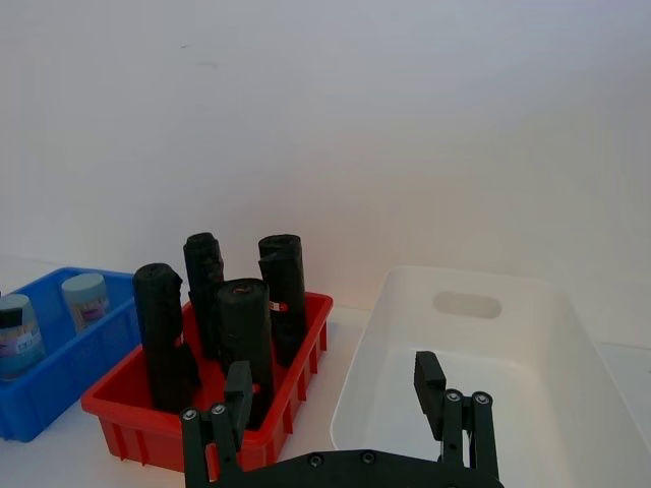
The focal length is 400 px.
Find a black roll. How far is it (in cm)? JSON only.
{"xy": [173, 373], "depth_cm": 39.7}
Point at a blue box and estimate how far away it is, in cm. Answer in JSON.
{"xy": [37, 397], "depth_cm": 38.9}
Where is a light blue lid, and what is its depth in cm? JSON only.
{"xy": [86, 287], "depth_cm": 51.4}
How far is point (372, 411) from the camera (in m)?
0.419
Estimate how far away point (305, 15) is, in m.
0.489
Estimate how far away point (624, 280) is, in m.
0.499
